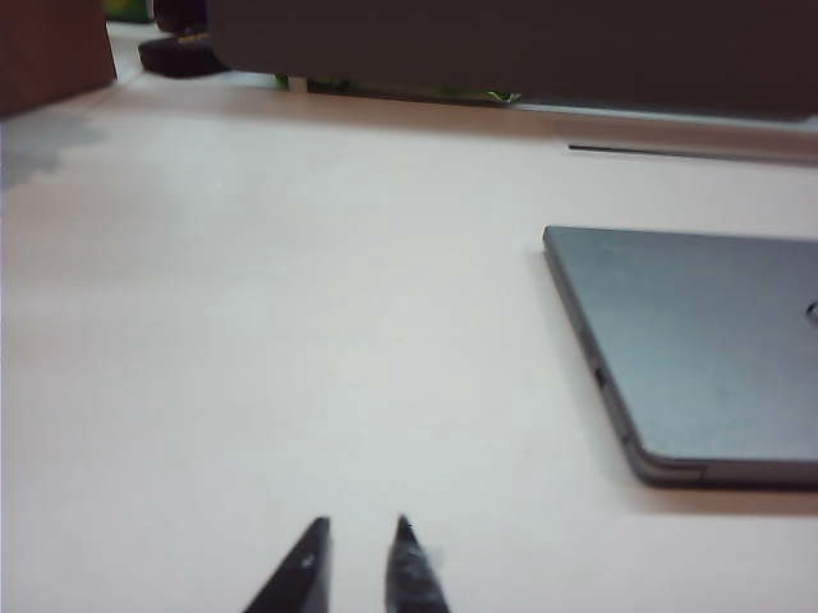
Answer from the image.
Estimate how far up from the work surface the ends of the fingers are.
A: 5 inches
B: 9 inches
A
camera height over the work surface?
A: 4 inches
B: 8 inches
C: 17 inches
B
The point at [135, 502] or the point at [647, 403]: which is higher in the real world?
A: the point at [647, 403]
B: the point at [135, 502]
A
